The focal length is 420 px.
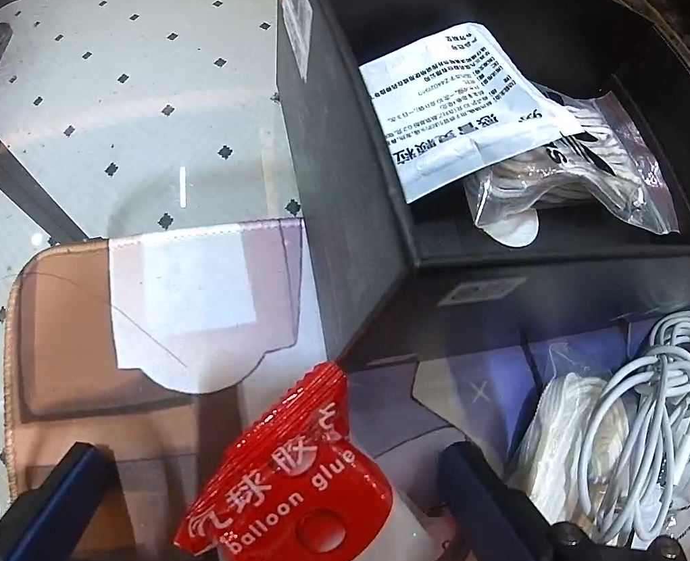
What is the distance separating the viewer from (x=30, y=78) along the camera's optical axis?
24.86 inches

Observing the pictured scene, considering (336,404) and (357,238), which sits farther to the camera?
(336,404)

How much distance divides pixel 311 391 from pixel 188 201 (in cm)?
55.9

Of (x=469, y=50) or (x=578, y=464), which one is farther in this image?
(x=469, y=50)

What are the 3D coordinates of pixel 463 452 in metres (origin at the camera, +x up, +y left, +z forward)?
(-0.046, -0.034, 0.105)

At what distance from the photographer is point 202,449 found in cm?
10.4

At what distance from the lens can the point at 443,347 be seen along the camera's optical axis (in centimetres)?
10.3

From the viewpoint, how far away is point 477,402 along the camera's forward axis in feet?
0.40

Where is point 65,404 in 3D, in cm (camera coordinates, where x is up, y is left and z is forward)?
(-3.6, 8.3, 9.9)

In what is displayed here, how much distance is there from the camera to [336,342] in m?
0.10

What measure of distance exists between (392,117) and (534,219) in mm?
64

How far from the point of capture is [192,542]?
82 mm

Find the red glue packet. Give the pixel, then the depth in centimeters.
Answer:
[311,528], 8.3 centimeters

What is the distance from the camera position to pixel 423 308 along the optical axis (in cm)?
6.4

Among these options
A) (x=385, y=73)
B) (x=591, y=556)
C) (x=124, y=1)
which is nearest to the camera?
(x=591, y=556)

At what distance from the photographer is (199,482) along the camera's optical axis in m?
0.10

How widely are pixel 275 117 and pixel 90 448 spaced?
2.176 feet

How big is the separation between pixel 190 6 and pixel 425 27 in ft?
2.93
